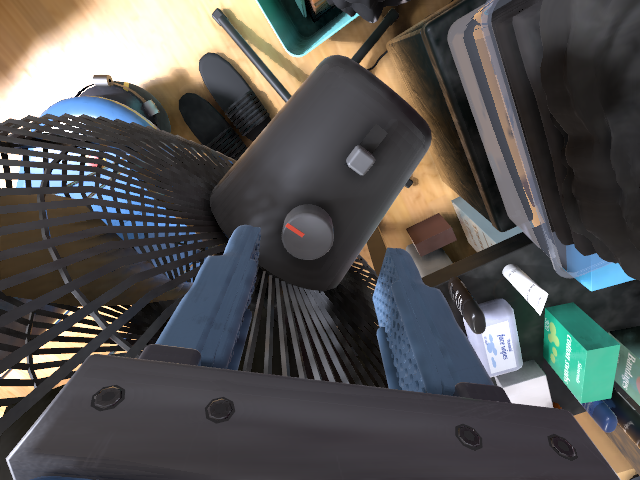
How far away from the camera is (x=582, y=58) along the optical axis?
13.25 inches

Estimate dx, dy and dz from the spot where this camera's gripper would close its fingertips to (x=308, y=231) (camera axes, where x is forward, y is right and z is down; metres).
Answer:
(0.037, -0.006, -0.016)

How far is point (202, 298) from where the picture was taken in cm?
9.5

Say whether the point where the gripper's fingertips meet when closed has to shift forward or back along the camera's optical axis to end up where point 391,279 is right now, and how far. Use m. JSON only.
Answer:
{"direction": "back", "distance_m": 0.018}

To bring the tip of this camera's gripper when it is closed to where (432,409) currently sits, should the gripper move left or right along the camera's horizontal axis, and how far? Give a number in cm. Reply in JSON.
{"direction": "right", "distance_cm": 2.1}

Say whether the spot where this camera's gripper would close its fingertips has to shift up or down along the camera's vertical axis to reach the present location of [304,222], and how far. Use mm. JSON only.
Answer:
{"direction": "up", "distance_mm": 21}

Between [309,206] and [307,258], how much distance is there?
3.0 centimetres

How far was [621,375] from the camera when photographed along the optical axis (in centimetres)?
77.5

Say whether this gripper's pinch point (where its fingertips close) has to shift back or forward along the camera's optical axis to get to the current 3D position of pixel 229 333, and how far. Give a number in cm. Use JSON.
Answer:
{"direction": "back", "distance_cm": 6.6}

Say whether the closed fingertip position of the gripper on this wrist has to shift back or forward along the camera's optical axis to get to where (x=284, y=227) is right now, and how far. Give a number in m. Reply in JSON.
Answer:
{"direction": "forward", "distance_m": 0.037}

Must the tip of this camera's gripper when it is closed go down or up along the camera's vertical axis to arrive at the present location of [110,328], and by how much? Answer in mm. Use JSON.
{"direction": "down", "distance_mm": 25}

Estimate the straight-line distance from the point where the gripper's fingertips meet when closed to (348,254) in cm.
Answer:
8.5

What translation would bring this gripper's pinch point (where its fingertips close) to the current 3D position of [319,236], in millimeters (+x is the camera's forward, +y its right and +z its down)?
(39, 0, -13)

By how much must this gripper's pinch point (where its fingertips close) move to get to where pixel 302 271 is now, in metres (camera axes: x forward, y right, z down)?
(0.069, -0.011, 0.010)

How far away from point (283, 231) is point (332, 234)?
0.028m

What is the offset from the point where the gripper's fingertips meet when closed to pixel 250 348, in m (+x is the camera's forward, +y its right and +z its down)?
(0.015, -0.034, 0.043)

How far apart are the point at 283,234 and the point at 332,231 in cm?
2.8

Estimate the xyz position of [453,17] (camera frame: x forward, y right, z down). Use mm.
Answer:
(557, 219, -365)

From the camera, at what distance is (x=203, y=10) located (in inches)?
34.62

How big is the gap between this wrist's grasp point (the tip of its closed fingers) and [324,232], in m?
0.041
